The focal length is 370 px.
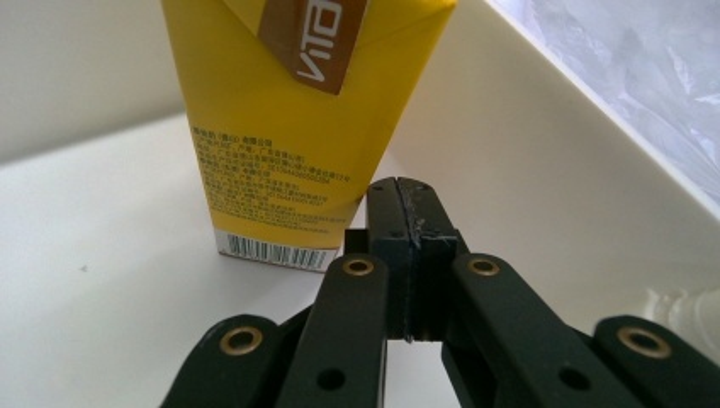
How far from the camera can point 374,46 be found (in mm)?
64

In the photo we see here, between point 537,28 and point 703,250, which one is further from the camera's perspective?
point 537,28

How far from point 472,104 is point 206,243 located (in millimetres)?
106

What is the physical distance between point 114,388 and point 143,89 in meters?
0.107

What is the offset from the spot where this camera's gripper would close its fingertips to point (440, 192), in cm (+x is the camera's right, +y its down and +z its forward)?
(2.4, -0.7, 4.2)

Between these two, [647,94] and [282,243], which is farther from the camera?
[647,94]

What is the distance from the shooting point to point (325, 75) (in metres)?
0.069

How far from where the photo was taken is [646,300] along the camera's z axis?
101 mm

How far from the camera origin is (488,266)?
71mm

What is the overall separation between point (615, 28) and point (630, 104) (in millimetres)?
41

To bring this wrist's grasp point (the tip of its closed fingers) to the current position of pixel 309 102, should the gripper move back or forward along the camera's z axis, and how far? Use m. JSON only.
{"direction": "back", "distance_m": 0.037}

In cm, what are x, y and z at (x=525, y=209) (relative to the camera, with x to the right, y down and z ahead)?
(5.5, 0.2, 12.3)

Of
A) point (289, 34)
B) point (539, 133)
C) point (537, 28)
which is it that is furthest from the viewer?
point (537, 28)

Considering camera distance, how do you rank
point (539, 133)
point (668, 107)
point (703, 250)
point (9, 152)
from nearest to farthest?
point (703, 250) < point (539, 133) < point (9, 152) < point (668, 107)

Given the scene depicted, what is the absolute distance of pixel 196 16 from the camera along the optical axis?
0.199ft

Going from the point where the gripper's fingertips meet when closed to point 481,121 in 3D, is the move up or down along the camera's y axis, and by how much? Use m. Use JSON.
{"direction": "up", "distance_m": 0.029}

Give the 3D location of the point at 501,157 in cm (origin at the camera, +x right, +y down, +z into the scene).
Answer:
(4.7, -1.6, 12.2)

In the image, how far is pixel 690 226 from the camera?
0.087 meters

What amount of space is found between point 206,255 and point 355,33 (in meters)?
0.102

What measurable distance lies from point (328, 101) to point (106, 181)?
0.111m

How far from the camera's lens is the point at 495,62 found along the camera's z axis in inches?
4.36

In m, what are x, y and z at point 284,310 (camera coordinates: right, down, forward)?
(-0.027, 0.038, 0.131)

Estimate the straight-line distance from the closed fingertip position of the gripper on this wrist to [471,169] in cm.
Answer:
4.1

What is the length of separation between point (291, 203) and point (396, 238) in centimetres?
3.7

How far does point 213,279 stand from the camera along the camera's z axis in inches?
5.12

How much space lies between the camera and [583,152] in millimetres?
100
